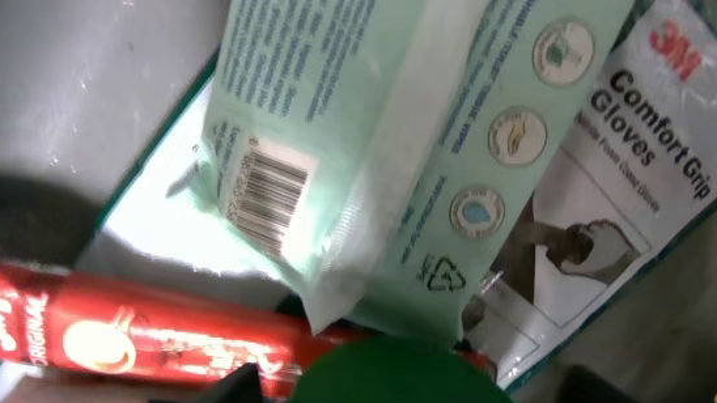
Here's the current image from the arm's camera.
If the green wipes pack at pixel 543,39 were knocked straight sideways toward the farther of the photo's left and right edges, which edge would it head for, right or left?

left

In a mirror-image copy of this photo, is the packet at pixel 340,70 to the right or left of the green wipes pack?

right

